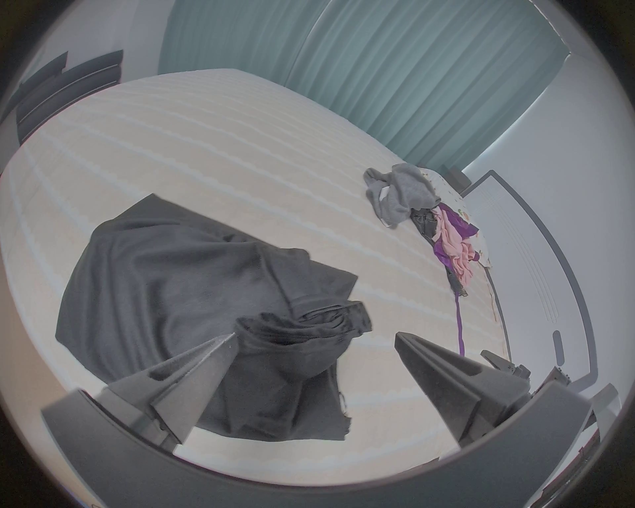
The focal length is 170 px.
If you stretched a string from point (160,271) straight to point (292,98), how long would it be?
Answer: That's roughly 101.0 cm.
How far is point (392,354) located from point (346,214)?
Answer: About 25.6 cm.
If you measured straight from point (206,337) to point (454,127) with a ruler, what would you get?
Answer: Best guess: 186.1 cm.
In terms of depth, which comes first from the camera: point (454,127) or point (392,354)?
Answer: The closer one is point (392,354).
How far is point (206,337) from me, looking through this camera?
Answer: The camera is 12.0 cm from point (206,337).
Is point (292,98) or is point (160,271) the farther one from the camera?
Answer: It's point (292,98).
